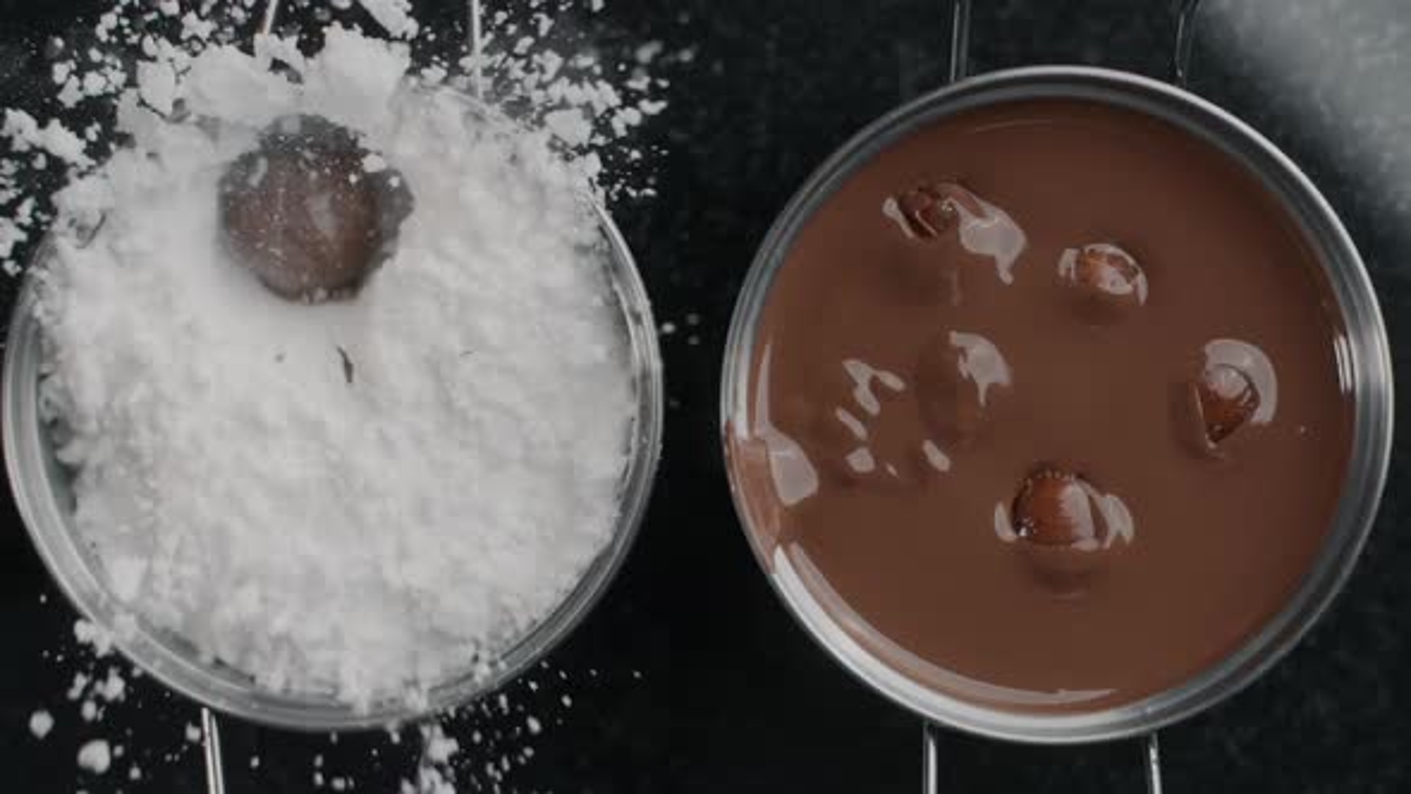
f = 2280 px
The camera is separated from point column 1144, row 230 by 38.3 cm.
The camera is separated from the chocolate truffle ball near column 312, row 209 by 40.4 cm.
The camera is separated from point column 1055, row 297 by 38.1 cm.
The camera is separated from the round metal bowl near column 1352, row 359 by 38.8 cm.
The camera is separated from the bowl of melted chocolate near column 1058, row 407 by 38.2 cm.
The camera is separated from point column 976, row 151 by 38.6 cm.
